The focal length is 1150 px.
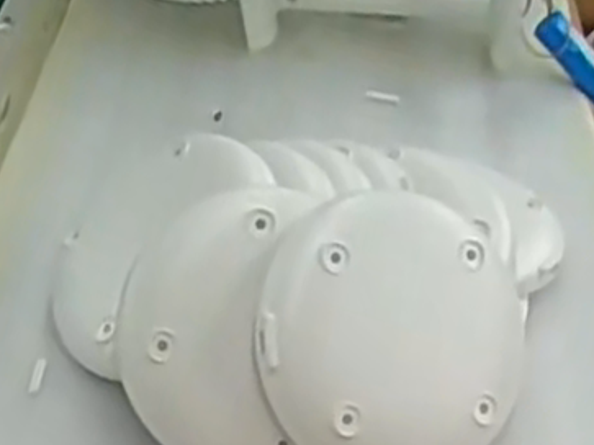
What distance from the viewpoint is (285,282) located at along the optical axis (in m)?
0.409

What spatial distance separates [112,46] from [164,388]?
11.56 inches

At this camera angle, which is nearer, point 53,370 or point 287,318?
point 287,318

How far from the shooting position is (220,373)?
40.6 centimetres

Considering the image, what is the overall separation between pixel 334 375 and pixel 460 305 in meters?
0.061

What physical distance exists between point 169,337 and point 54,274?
0.313 feet

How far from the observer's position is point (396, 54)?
0.684 metres

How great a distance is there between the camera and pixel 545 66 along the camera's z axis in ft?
2.096

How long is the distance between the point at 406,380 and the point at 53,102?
28.4 centimetres

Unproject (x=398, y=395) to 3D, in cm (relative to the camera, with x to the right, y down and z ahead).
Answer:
(3.6, 6.2, 41.5)

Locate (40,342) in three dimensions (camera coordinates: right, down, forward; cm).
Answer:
(-10.6, 5.0, 46.8)

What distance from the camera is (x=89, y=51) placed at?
0.653 m

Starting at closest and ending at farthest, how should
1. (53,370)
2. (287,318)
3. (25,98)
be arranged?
1. (287,318)
2. (53,370)
3. (25,98)

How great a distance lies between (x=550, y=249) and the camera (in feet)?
1.687

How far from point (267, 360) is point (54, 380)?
0.102 meters

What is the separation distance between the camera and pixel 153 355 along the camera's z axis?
412 mm

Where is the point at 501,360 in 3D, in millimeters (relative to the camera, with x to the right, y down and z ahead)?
(77, 53, 443)

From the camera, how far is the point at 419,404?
41.9 centimetres

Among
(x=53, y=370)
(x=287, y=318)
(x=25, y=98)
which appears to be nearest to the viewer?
(x=287, y=318)

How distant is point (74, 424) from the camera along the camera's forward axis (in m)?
0.443

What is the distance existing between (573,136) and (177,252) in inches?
10.78

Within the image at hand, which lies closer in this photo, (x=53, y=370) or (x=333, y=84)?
(x=53, y=370)

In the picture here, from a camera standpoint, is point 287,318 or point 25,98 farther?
point 25,98
